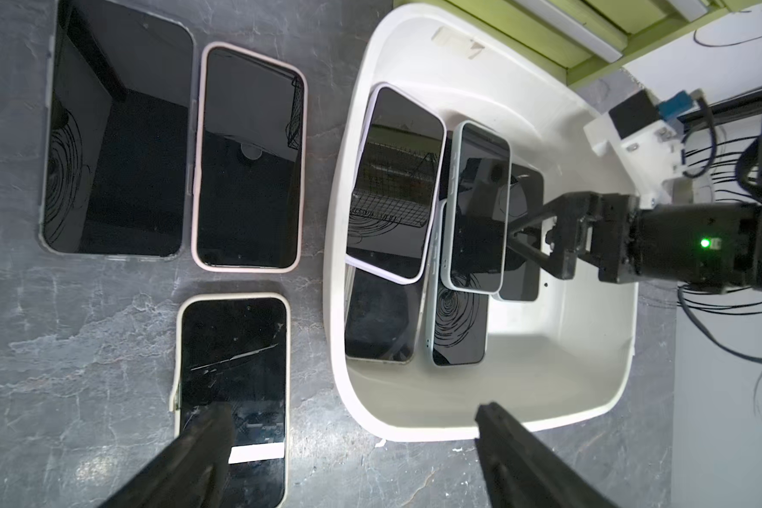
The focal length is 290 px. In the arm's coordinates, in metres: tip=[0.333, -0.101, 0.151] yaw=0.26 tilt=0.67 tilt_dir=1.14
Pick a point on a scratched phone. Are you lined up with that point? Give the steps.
Scratched phone: pixel (232, 340)
Where the gripper would land if lowered vertically: (272, 330)
Offset right in the picture ≈ -0.027 m
Offset up in the picture ≈ -0.003 m
Picture right, in the arm's axes = (cos(yaw), sin(yaw)) = (cos(0.26), sin(0.26)) = (0.966, 0.257)
Picture up, in the arm's axes = (-sin(yaw), cos(yaw)) = (-0.257, 0.966)
Move = offset right × picture right + offset up × picture up = -0.027 × (0.966, 0.257) + (-0.003) × (-0.257, 0.966) = (-0.025, -0.010) m
Target = tip + move = (0.333, -0.101) + (-0.025, -0.010) = (0.308, -0.111) m
Length of the move = √((-0.025)² + (-0.010)²) = 0.027 m
Lined up (within 0.02 m)? 0.027 ≥ 0.02, so no
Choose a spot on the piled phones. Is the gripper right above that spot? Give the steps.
Piled phones: pixel (393, 183)
Where the gripper would land if lowered vertically: (272, 330)
Offset right in the picture ≈ 0.092 m
Offset up in the picture ≈ 0.107 m
Picture right, in the arm's axes = (cos(yaw), sin(yaw)) = (cos(0.26), sin(0.26)) = (0.966, 0.257)
Picture up, in the arm's axes = (-sin(yaw), cos(yaw)) = (-0.257, 0.966)
Move = offset right × picture right + offset up × picture up = 0.092 × (0.966, 0.257) + 0.107 × (-0.257, 0.966) = (0.061, 0.127) m
Target = tip + move = (0.333, -0.101) + (0.061, 0.127) = (0.394, 0.026) m
Length of the move = √(0.061² + 0.127²) = 0.141 m
Lined up (within 0.02 m)? 0.141 ≥ 0.02, so no
